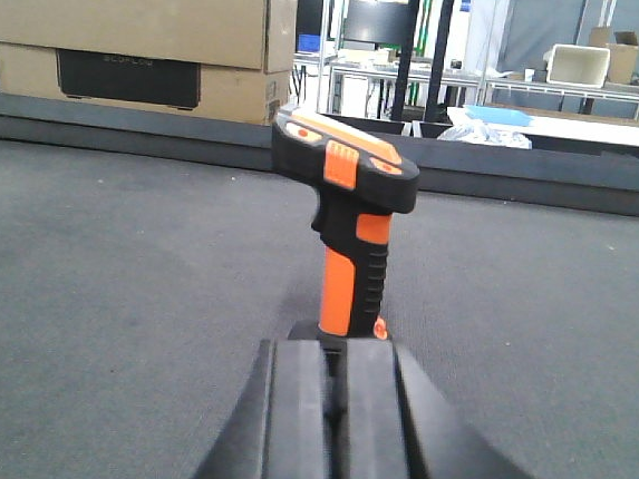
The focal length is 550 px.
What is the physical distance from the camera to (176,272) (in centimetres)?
55.4

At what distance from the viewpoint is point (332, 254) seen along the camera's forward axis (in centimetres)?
38.8

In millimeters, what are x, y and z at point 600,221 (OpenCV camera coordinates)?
(427, -28, 831)

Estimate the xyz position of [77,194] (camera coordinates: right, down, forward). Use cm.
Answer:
(-32.6, -6.1, 75.0)

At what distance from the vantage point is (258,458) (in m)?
0.080

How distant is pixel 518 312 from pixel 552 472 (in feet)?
0.692

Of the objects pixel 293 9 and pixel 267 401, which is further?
pixel 293 9

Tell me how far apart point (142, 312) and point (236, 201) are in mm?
330

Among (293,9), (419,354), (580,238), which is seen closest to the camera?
(419,354)

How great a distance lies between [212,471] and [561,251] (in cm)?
69.6

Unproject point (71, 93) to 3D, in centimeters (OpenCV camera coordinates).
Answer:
(-43.6, -25.9, 98.0)

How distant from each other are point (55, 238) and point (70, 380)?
0.883 ft

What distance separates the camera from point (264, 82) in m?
0.951

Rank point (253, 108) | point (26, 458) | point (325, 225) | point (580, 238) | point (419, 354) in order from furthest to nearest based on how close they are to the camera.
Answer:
point (253, 108), point (580, 238), point (419, 354), point (325, 225), point (26, 458)

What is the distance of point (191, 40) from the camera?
0.923 meters

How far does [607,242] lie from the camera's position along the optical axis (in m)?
0.740

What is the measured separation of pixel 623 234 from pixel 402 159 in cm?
55.8

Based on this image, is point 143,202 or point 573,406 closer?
point 573,406

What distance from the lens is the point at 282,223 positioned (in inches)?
28.02

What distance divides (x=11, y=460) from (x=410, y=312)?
12.96 inches

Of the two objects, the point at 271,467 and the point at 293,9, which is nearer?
the point at 271,467

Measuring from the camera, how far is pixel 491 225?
76.7cm

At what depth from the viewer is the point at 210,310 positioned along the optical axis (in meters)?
0.490
